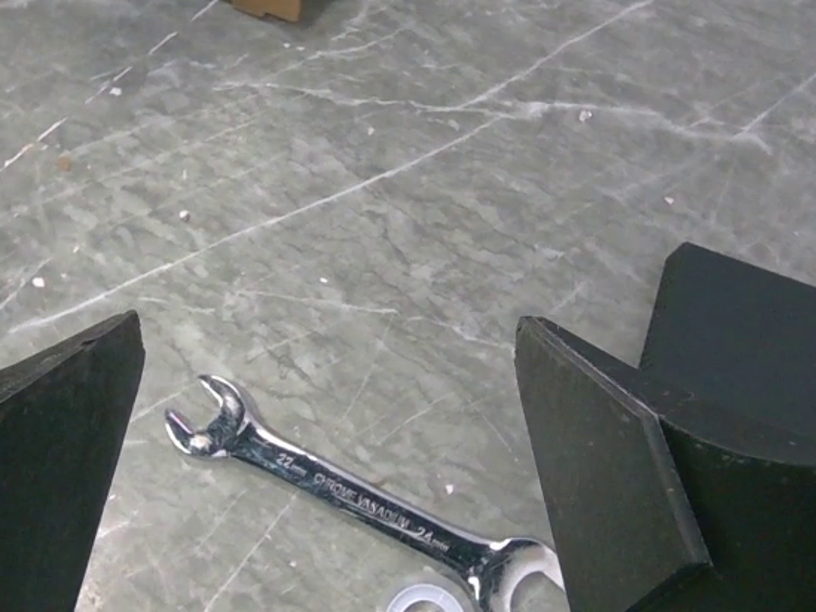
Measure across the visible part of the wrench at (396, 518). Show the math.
True size ~ 17.4 cm
Edges: (210, 423), (520, 582)
Size in the image = sqrt((520 - 210)**2 + (582 - 423)**2) = 348 px
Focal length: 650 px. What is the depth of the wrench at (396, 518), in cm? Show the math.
Depth = focal length * true size / size in the image = 650 * 17.4 / 348 = 32.5 cm
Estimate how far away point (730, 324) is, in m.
0.339
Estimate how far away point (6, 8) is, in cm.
47.6
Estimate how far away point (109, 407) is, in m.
0.131
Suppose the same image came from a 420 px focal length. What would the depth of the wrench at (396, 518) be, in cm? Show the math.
Depth = focal length * true size / size in the image = 420 * 17.4 / 348 = 21.0 cm
